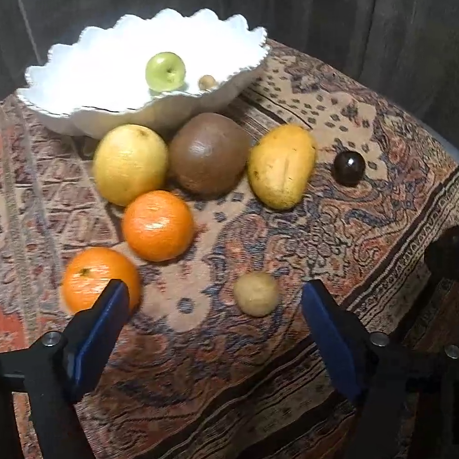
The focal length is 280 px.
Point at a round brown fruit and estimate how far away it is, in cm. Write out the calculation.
Position in the image: (209, 153)
Edge pixels: (185, 189), (232, 119)
Apparent size = sqrt((232 - 185)^2 + (189 - 119)^2) = 84 px
Physical size ≈ 6.2 cm
Depth = focal length * physical size / apparent size = 280 * 6.2 / 84 = 20.7 cm
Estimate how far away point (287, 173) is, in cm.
18.9
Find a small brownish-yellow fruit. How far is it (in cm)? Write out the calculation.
Position in the image: (257, 293)
Edge pixels: (234, 301), (279, 288)
Apparent size = sqrt((279 - 234)^2 + (301 - 288)^2) = 47 px
Physical size ≈ 2.6 cm
Depth = focal length * physical size / apparent size = 280 * 2.6 / 47 = 15.5 cm
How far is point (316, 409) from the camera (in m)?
0.12
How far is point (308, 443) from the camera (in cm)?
10.6
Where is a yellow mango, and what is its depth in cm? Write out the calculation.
Position in the image: (281, 167)
Edge pixels: (250, 152), (311, 177)
Apparent size = sqrt((311 - 250)^2 + (177 - 152)^2) = 66 px
Physical size ≈ 4.8 cm
Depth = focal length * physical size / apparent size = 280 * 4.8 / 66 = 20.4 cm
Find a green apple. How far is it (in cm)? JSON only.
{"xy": [165, 71], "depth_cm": 26.7}
